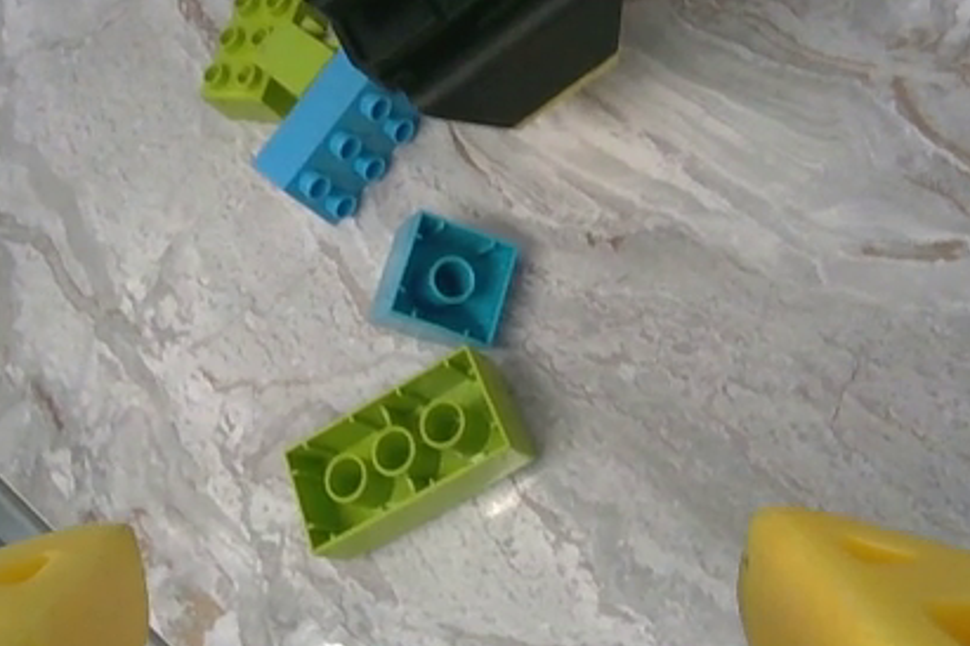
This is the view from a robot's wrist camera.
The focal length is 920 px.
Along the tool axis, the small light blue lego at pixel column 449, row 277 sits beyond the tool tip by 16 centimeters.
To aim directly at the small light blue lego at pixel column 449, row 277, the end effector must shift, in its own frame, down.
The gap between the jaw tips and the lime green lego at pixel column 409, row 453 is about 17 centimeters.
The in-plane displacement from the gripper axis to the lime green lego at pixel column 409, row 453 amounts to 1 centimeter to the left and 10 centimeters down.
